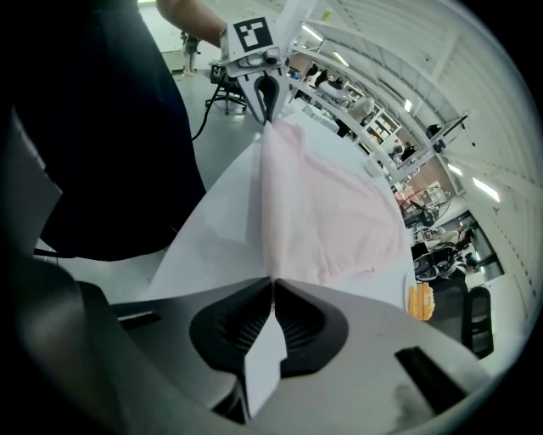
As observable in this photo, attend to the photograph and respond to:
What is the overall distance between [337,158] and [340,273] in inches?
14.12

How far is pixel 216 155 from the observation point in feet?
3.960

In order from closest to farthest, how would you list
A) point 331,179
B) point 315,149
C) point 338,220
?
point 338,220, point 331,179, point 315,149

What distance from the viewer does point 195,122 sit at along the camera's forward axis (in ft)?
4.285

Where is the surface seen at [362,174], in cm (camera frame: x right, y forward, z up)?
(34.8, 41.8, 14.6)

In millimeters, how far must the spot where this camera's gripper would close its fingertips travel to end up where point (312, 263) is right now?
80

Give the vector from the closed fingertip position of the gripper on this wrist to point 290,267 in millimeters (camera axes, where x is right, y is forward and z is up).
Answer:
(30, 40, -13)

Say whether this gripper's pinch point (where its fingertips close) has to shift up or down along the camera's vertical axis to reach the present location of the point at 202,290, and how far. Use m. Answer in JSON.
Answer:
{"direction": "down", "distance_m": 0.030}

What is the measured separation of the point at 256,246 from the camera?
15.7 centimetres

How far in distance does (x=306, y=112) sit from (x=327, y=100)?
1.342m

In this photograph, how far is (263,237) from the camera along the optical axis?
0.544ft

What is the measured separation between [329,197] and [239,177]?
0.597 feet

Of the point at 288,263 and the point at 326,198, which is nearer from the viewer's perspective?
the point at 288,263

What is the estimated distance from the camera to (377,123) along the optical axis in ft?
11.901

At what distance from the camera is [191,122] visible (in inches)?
50.63

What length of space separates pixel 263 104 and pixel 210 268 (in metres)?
0.283

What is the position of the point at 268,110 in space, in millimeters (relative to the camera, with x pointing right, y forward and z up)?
(-6, 212, 200)

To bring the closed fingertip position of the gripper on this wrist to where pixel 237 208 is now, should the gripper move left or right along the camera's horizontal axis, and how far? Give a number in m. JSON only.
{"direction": "left", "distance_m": 0.040}

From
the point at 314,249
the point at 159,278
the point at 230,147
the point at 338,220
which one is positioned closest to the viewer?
the point at 159,278

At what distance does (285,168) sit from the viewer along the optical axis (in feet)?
0.755

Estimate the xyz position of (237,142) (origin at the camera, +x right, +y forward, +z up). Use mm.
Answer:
(-405, 1394, 846)

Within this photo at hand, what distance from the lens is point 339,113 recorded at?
1.046 m

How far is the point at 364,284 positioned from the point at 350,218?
135mm

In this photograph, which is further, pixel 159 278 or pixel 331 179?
pixel 331 179

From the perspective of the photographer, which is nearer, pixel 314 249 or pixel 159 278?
pixel 159 278

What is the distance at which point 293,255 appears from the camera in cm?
15.2

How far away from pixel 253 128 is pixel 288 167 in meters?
1.813
